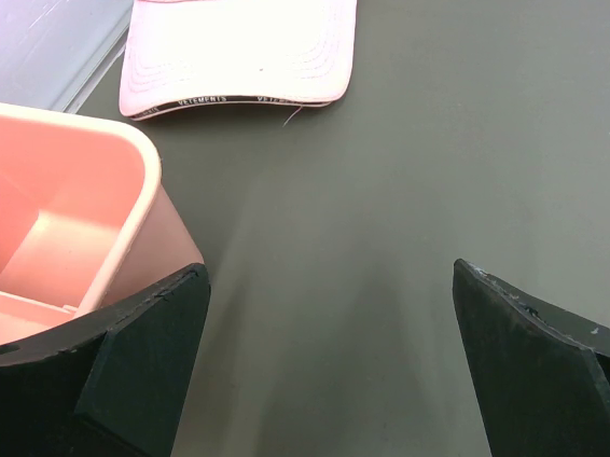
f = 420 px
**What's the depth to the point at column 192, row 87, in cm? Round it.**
22 cm

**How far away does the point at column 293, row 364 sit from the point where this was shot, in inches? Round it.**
7 in

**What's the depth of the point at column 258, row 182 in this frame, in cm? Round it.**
23 cm

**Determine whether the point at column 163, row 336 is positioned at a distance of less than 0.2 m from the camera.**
yes

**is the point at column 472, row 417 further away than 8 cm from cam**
yes

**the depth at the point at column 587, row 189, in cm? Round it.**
21 cm

